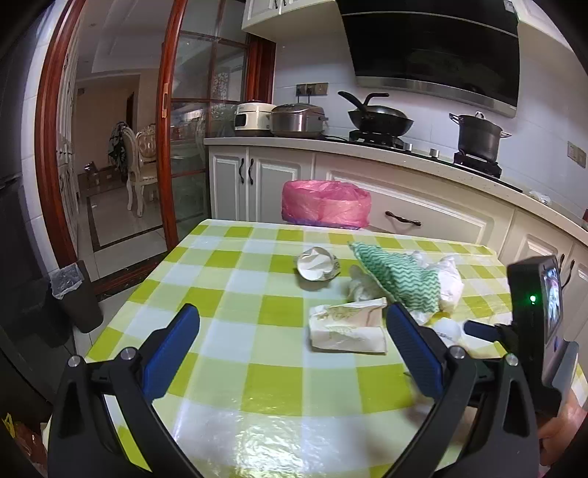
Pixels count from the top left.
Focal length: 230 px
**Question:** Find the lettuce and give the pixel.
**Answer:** The camera can't see the lettuce from here.

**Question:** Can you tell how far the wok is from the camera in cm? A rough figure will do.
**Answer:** It's 77 cm away.

